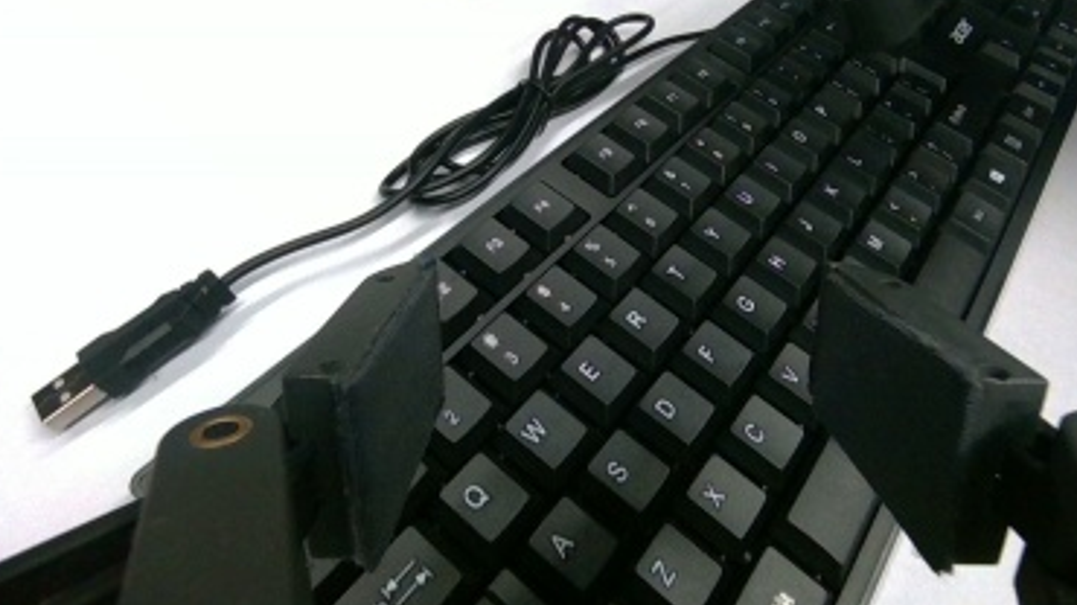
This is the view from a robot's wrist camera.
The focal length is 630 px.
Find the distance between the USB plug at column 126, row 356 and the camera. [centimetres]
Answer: It's 14 cm away.
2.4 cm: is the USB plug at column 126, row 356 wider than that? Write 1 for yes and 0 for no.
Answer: 0
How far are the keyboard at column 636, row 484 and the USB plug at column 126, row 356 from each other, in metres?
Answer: Estimated: 0.12 m.
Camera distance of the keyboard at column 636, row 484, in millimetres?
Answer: Somewhere near 132 mm.
